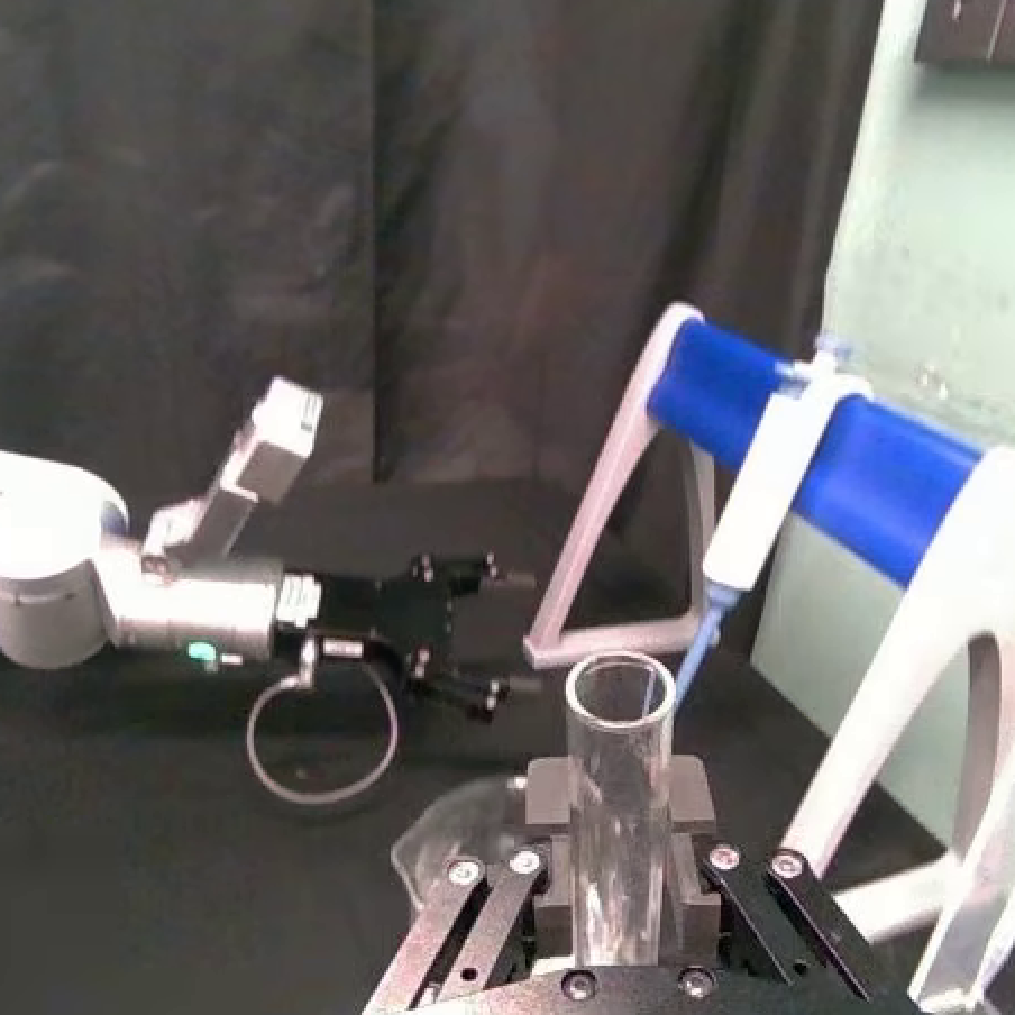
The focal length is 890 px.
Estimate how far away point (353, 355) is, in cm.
87.3
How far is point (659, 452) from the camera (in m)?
1.03
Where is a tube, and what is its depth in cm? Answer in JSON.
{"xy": [618, 746], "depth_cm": 13.2}
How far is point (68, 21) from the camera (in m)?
0.68
